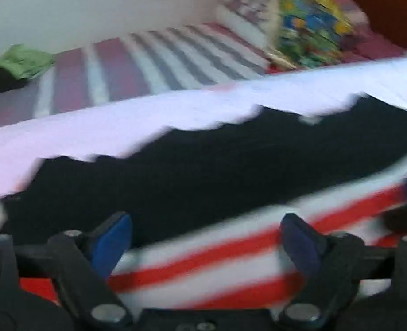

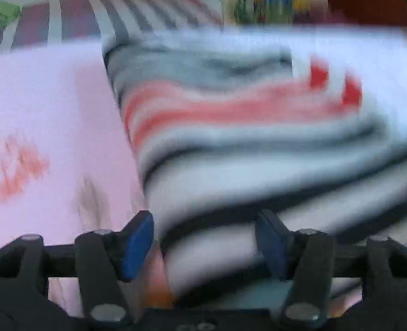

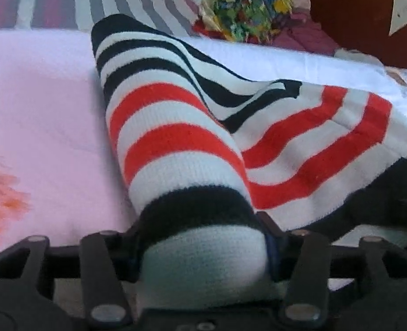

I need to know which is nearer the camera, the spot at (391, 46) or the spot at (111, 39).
The spot at (111, 39) is closer to the camera.
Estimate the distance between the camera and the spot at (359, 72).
About 60.1 centimeters.
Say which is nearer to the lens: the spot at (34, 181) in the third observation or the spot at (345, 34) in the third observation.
That's the spot at (34, 181) in the third observation.
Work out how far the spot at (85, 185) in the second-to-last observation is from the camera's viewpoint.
The spot at (85, 185) in the second-to-last observation sits about 23.3 centimeters away.
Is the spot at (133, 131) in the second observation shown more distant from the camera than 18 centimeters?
Yes.
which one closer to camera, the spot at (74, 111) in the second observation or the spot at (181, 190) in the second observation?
I'd say the spot at (181, 190) in the second observation.
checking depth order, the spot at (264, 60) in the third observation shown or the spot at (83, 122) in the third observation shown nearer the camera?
I'd say the spot at (83, 122) in the third observation shown.
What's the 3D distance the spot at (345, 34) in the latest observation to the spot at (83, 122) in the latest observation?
151.5 centimeters
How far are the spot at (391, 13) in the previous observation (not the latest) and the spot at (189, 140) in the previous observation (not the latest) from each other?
Somewhere around 149.6 centimeters.
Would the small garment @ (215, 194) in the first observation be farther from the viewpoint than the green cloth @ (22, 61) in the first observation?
No.
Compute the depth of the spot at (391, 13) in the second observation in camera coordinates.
Around 121.4 centimeters.
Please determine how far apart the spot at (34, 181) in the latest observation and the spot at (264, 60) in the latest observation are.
About 38.2 centimeters.
